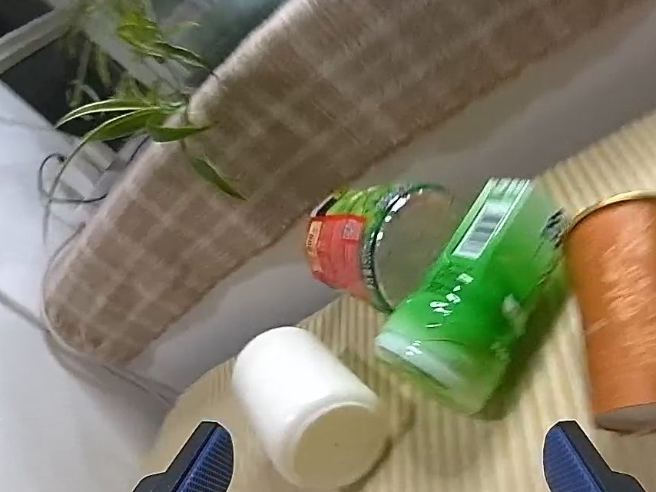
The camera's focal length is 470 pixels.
Is the white jar at column 314, row 407 too wide to fit between gripper fingers that open to 3cm? Return a boolean.
Answer: True
Going from the green bottle at column 475, row 295 to the red-labelled jar at column 375, row 243, what are the camera-frame left/right, up/down and forward/back distances? (Unit: centimetres)
Answer: left by 4.8 / up by 2.9 / forward by 3.6
Seen in the photo, is the green bottle positioned left or right of the white jar at column 314, row 407?
Answer: right
To drag the white jar at column 314, row 407 across to the red-labelled jar at column 375, row 243, does it go up or down in the image?
Answer: up
